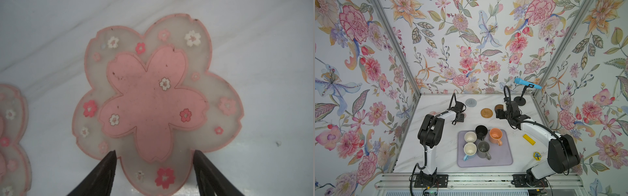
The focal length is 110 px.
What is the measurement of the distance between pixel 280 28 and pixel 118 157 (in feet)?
0.586

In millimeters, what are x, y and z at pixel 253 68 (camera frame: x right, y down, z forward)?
(86, -21, 95)

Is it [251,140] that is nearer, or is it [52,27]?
[251,140]

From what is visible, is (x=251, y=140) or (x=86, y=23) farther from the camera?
(x=86, y=23)

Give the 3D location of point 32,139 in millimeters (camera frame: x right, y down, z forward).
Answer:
(-125, 42, 113)

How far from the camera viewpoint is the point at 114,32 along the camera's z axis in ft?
0.354

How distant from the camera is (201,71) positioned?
99mm

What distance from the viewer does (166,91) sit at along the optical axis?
101 mm

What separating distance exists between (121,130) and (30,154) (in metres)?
0.099

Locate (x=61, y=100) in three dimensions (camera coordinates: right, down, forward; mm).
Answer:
(-94, 4, 111)

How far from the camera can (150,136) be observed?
0.101 m

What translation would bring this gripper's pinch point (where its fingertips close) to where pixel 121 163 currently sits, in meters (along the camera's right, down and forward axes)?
(-0.032, 0.009, 0.008)

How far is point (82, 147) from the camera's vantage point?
4.21 inches

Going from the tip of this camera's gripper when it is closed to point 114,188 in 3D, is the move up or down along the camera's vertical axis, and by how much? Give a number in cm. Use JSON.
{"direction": "down", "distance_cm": 3.1}

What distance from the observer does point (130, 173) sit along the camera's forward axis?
10.2cm

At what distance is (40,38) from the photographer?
0.379 ft

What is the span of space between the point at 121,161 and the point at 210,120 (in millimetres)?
89

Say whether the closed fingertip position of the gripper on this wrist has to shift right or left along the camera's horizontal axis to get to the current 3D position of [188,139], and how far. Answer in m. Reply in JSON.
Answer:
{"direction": "right", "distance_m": 0.029}

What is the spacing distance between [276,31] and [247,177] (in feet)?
0.390

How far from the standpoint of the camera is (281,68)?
9.2cm

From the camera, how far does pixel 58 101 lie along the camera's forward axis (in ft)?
0.365

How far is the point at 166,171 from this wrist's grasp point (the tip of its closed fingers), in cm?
1.7

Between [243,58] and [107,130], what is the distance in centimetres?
13.8

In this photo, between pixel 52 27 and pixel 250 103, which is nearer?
pixel 250 103

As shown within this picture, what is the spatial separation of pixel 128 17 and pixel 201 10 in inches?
2.70
